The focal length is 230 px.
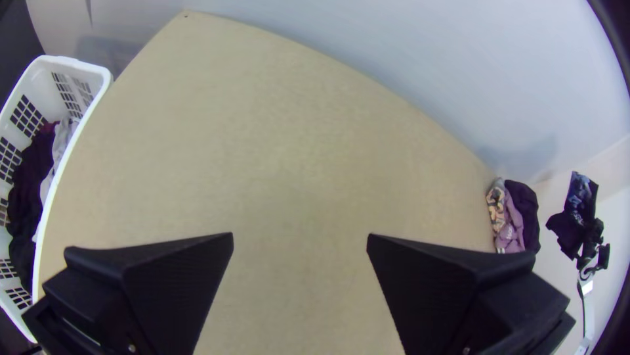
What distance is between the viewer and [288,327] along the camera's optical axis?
0.858 ft

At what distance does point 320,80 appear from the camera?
0.403m

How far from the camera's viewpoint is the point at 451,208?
439 millimetres

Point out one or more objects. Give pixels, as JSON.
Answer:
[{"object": "white basket", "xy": [95, 72]}]

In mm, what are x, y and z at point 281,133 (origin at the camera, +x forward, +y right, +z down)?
(341, -26, -73)

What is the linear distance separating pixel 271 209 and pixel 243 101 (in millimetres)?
174

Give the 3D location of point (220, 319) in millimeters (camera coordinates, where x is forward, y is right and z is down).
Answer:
(237, -100, 174)

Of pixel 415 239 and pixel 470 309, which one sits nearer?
pixel 470 309

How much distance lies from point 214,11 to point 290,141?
1.161 ft

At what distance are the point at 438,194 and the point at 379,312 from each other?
283 mm

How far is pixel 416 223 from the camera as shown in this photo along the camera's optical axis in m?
0.385

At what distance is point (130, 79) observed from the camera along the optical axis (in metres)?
0.278

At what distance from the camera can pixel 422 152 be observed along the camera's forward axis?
449 millimetres

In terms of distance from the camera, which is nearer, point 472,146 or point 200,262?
point 200,262

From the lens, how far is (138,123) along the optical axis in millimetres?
267

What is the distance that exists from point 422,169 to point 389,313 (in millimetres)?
295

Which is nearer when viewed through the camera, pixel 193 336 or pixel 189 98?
pixel 193 336

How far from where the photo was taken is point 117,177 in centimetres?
23.8
